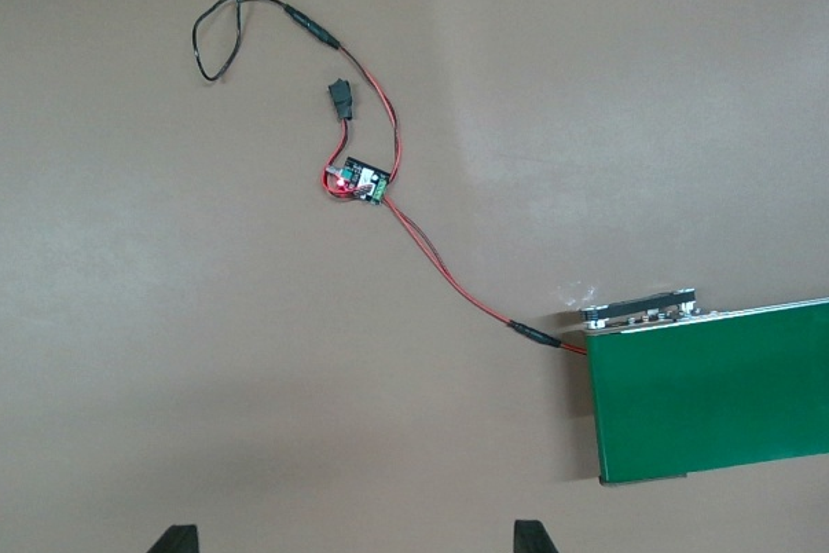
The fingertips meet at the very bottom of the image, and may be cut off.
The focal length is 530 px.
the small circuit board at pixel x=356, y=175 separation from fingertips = 0.447 m
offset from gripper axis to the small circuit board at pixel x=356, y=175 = 0.028 m left / 0.191 m up
